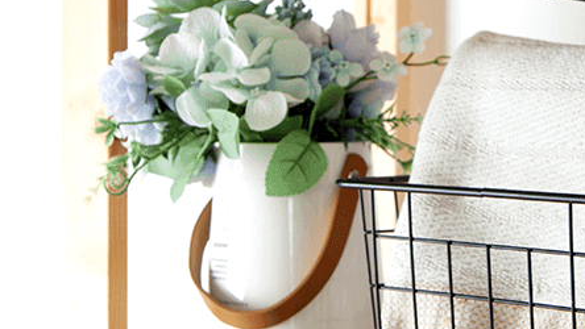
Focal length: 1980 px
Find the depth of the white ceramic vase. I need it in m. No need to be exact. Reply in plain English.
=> It's 1.5 m away.
